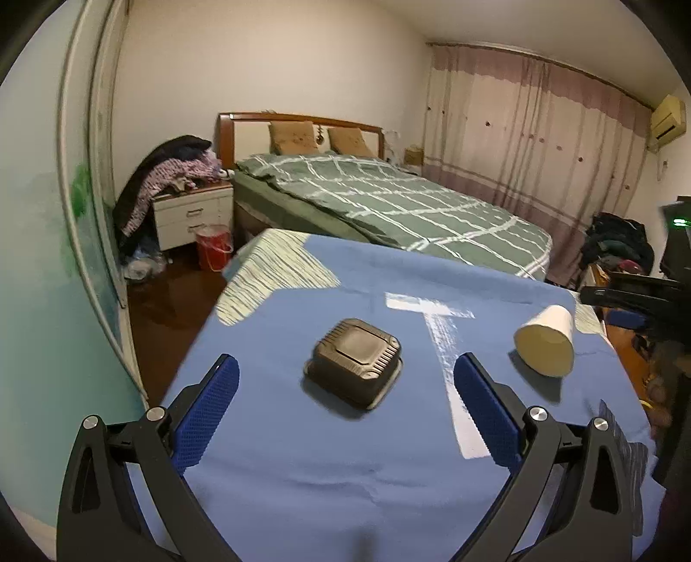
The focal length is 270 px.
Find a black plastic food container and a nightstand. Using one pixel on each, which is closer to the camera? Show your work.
Black plastic food container: at (354, 361), depth ≈ 19.3 cm
Nightstand: at (192, 214), depth ≈ 152.0 cm
Comparison: 19.3 < 152.0
Answer: black plastic food container
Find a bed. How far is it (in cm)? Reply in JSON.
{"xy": [389, 203], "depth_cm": 140.7}
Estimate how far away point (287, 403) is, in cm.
18.4
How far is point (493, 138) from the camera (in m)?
2.353
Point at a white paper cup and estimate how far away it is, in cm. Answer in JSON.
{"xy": [545, 342], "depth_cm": 22.2}
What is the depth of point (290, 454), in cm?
15.0
